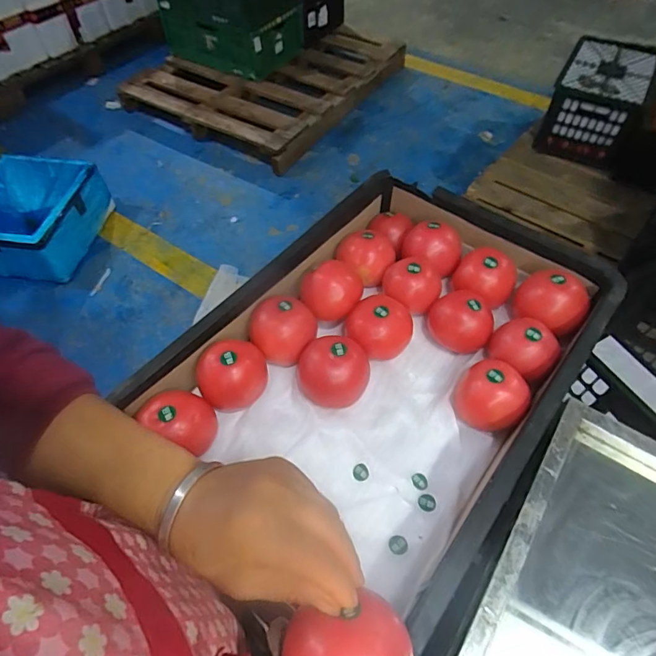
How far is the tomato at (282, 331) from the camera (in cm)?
50.9
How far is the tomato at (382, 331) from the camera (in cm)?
51.3
